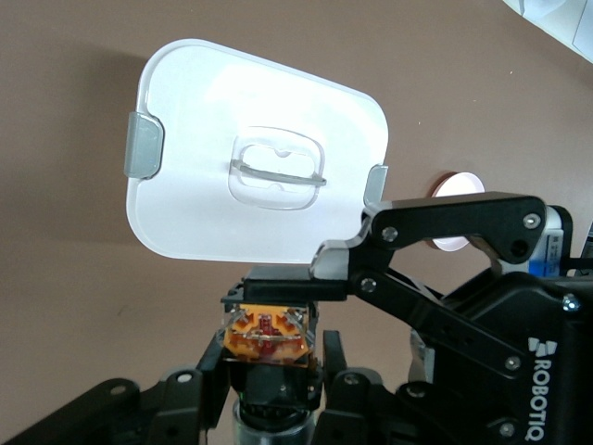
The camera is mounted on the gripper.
<question>Wider than 20 in? I mean the box lid at <214, 139>. Answer in JSON.</question>
<answer>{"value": false}</answer>
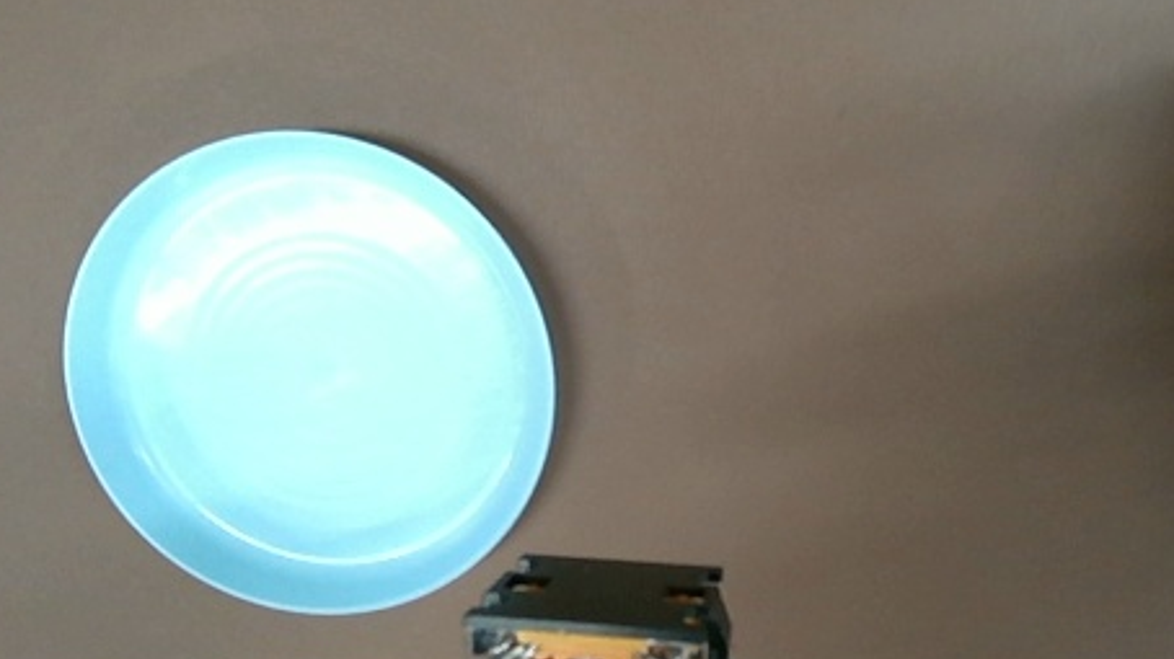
<question>Wider than 10 in? I mean the blue plate at <311, 373>. Answer in JSON.</question>
<answer>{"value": false}</answer>
